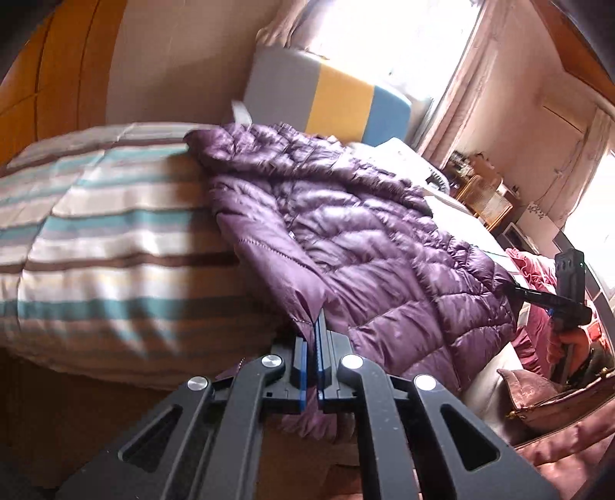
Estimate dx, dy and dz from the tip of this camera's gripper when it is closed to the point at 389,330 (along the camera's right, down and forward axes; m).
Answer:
(0.070, 0.028, 0.053)

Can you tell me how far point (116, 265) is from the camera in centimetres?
16.7

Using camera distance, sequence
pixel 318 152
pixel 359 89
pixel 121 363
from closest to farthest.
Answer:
pixel 121 363 → pixel 318 152 → pixel 359 89

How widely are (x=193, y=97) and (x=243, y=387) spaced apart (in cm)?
160.0

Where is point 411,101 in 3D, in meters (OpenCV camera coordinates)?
(0.861, -1.272, 1.494)

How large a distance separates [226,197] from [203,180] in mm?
104

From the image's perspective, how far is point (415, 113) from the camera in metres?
1.57

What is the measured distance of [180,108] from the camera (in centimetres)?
110.9

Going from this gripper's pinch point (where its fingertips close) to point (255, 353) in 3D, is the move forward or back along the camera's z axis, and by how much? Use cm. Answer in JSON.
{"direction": "forward", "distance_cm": 3.7}

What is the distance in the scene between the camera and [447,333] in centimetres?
20.6

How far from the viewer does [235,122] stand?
26.92 inches

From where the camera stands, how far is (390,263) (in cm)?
24.7

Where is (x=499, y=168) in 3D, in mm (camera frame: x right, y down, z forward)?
(2469, -1131, 2118)

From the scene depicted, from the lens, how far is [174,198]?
0.26 m

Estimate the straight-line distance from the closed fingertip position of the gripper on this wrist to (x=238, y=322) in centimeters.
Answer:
7.4

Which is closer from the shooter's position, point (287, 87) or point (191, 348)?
point (191, 348)

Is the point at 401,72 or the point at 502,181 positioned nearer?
the point at 401,72

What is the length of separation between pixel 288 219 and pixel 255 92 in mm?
1082

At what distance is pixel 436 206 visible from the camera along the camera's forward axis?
61.7 centimetres

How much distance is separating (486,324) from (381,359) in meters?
0.19

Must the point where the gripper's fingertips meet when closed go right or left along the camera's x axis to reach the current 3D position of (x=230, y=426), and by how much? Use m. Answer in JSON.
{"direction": "left", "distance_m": 0.020}

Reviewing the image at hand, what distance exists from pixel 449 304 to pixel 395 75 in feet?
6.28

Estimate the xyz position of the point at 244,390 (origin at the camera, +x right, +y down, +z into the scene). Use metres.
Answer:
(-0.019, 0.041, 0.063)

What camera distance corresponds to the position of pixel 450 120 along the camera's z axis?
1443mm

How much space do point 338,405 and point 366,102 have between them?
1524 millimetres

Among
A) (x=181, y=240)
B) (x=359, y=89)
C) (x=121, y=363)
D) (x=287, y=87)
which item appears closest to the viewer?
(x=121, y=363)

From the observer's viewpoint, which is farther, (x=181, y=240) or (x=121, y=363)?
(x=181, y=240)
